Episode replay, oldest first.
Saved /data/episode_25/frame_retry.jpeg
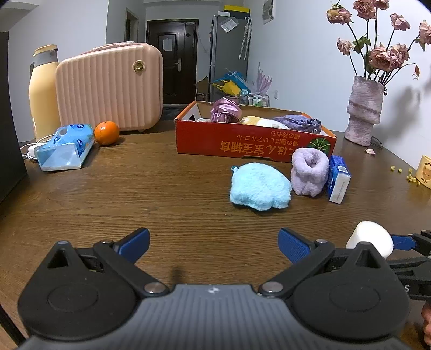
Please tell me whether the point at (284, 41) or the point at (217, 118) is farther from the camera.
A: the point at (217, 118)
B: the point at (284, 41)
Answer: B: the point at (284, 41)
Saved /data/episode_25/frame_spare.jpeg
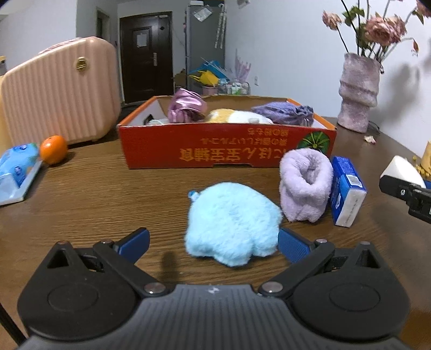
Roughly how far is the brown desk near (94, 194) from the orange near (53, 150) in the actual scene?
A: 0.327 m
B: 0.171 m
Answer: B: 0.171 m
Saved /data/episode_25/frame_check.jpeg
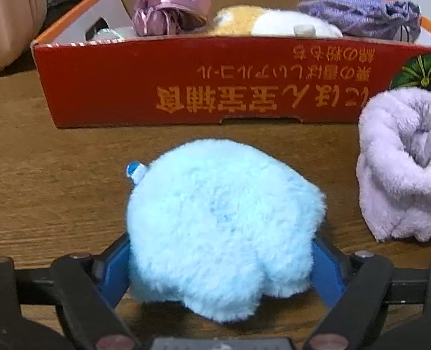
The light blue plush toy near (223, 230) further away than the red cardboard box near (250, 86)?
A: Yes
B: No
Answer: B: No
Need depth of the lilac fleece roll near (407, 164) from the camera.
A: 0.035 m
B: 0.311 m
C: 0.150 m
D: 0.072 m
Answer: C: 0.150 m
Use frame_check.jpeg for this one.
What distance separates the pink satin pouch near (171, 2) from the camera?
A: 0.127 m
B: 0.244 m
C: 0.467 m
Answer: B: 0.244 m
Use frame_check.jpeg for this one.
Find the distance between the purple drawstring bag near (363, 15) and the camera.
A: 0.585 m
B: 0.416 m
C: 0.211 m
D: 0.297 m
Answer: D: 0.297 m
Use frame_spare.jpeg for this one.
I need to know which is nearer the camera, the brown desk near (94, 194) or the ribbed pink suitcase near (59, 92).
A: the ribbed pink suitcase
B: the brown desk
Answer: B: the brown desk
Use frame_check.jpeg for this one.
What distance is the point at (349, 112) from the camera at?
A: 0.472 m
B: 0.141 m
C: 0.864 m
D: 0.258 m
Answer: D: 0.258 m
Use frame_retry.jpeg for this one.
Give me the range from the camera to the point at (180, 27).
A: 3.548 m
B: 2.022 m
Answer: A: 3.548 m
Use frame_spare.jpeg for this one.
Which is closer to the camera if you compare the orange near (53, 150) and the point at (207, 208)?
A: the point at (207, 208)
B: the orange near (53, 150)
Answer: A: the point at (207, 208)
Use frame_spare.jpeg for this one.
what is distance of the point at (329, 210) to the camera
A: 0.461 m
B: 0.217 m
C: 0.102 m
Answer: B: 0.217 m
